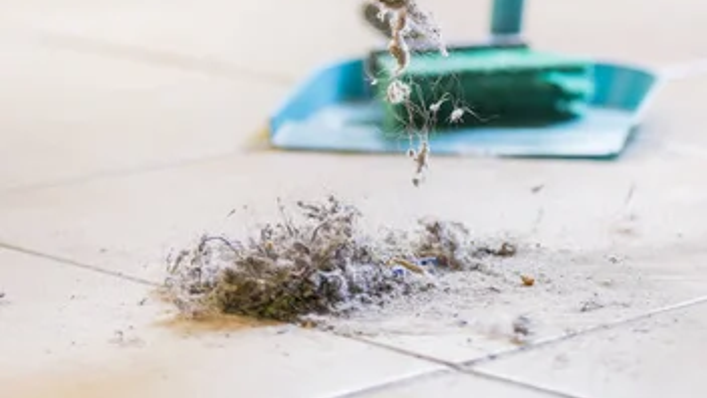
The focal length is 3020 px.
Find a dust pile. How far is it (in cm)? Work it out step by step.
Location: (320, 266)
Edges: (163, 286), (513, 246)
Size in pixels = √((513 - 163)² + (286 - 246)²) = 352 px
Real size ≈ 18.6 cm
Distance = focal length × real size / size in pixels = 3020 × 18.6 / 352 = 159.6 cm
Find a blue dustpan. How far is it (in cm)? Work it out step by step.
Location: (364, 119)
Edges: (272, 123), (653, 75)
Size in pixels = √((653 - 272)² + (123 - 75)²) = 384 px
Real size ≈ 26.1 cm
Distance = focal length × real size / size in pixels = 3020 × 26.1 / 384 = 205.3 cm
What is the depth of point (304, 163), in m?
1.905
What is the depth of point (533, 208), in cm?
178.0
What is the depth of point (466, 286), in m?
1.600
